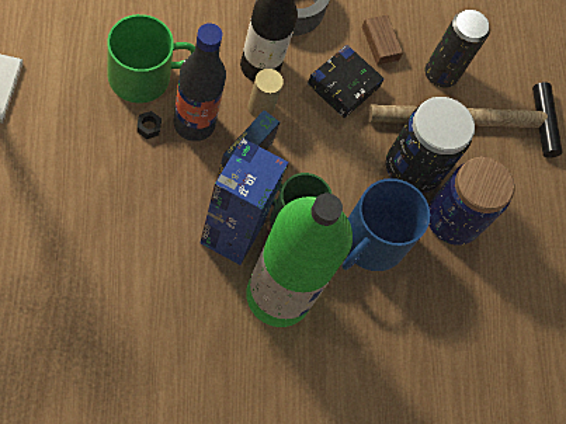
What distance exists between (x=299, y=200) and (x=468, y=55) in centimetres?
42.5

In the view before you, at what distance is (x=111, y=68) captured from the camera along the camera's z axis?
128.5 centimetres

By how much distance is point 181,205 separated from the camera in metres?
1.29

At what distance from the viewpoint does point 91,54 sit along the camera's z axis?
4.438 feet

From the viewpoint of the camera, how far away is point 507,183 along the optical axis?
1235mm

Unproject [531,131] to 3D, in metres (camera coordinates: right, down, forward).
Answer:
(0.362, -0.119, 1.424)

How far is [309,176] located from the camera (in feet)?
4.07

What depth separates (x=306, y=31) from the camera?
1.42m

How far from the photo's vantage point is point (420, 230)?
1246mm

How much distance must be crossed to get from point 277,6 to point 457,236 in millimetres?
390

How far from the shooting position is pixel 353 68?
1381 mm

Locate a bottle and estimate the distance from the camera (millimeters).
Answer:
(200, 86), 1193 millimeters

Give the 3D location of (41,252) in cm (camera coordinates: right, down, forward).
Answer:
(-31.8, 5.3, 123.1)

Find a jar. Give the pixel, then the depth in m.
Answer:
[430, 143], 1.229 m

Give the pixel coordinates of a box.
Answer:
(242, 200)
